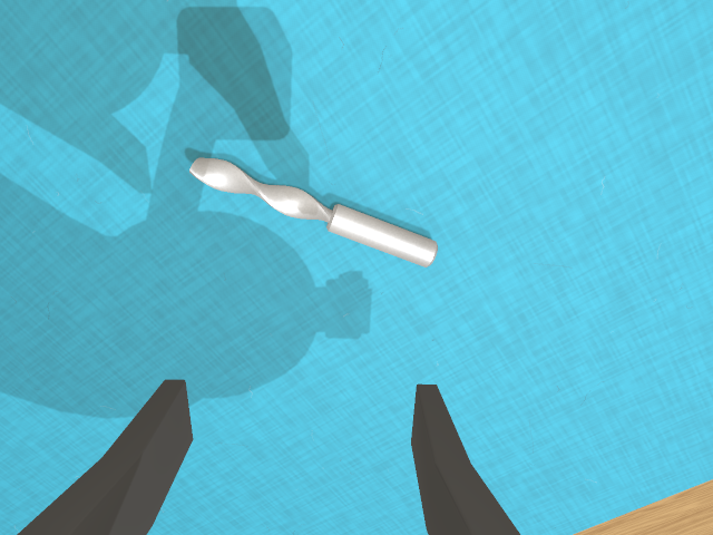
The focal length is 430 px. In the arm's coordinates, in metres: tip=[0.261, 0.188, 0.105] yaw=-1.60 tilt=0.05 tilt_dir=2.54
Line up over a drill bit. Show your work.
Drill bit: pixel (312, 210)
Where the gripper would land: (329, 268)
Offset right in the picture ≈ -0.006 m
Offset up in the picture ≈ 0.029 m
Picture right, in the arm's axes = (cos(yaw), sin(yaw)) = (cos(-1.60), sin(-1.60)) = (-0.029, -1.000)
Picture up, in the arm's axes = (-sin(yaw), cos(yaw)) = (1.000, -0.029)
Move = offset right × picture right + offset up × picture up = -0.006 × (-0.029, -1.000) + 0.029 × (1.000, -0.029) = (0.029, 0.005) m
New position = tip + move = (0.261, 0.188) + (0.029, 0.005) = (0.290, 0.193) m
Length of the move = √(0.029² + 0.005²) = 0.029 m
Lined up to begin with (within 0.02 m)? 0.029 ≥ 0.02, so no
